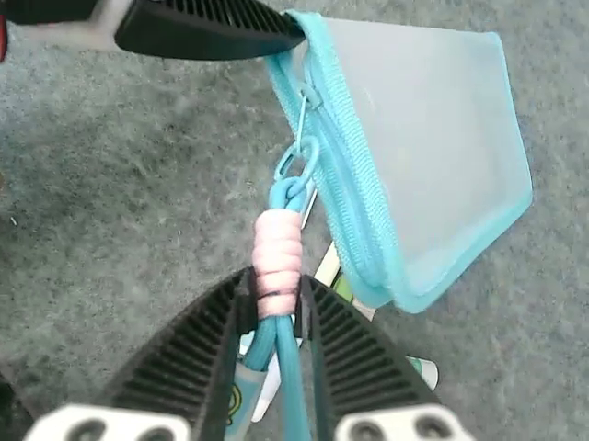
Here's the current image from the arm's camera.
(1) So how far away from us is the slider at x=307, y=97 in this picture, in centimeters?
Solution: 17.2 cm
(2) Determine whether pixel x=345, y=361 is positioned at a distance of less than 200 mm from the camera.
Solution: yes
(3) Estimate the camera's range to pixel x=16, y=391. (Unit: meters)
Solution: 0.233 m
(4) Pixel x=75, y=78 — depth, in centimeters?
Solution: 24.8 cm
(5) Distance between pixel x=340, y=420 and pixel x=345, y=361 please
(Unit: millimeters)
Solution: 17 mm
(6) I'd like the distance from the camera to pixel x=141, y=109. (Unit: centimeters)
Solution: 25.5 cm
